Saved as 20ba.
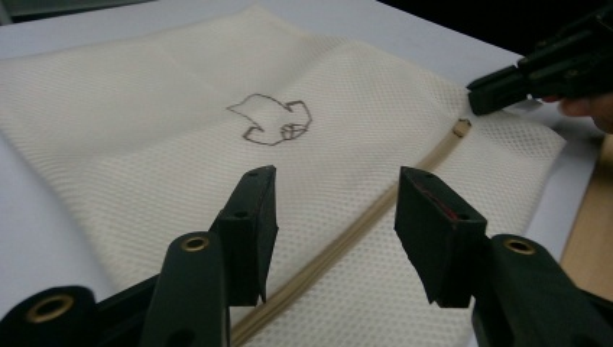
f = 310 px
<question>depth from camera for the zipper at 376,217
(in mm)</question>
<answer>205 millimeters</answer>
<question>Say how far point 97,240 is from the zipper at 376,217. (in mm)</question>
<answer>165 millimeters</answer>
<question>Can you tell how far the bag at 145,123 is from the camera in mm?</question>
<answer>243 millimeters</answer>
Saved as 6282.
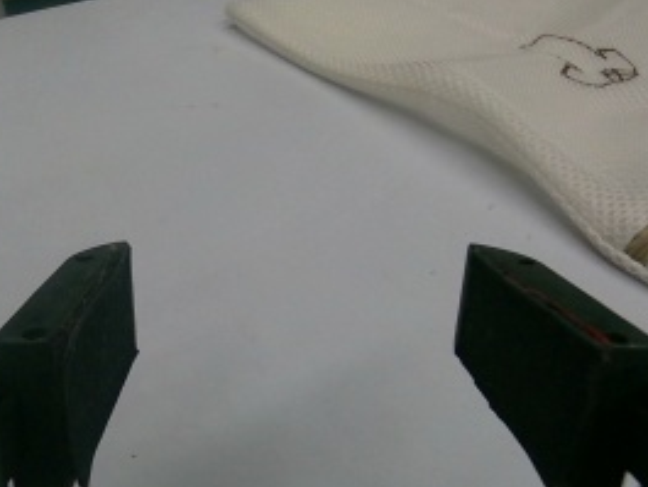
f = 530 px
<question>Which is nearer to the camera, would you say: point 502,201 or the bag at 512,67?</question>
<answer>Point 502,201</answer>
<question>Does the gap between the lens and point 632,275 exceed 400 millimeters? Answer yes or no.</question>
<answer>No</answer>
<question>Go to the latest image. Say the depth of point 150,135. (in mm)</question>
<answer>270 millimeters</answer>
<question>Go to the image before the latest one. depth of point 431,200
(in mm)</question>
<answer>79 millimeters</answer>
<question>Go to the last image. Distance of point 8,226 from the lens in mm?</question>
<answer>214 millimeters</answer>
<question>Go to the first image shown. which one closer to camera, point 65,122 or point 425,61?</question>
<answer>Point 65,122</answer>
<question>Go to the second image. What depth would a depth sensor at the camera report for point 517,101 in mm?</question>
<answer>309 millimeters</answer>
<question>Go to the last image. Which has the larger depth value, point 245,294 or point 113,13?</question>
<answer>Point 113,13</answer>
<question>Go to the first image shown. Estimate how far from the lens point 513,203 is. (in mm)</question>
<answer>227 millimeters</answer>
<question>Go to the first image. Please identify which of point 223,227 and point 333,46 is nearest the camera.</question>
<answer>Point 223,227</answer>
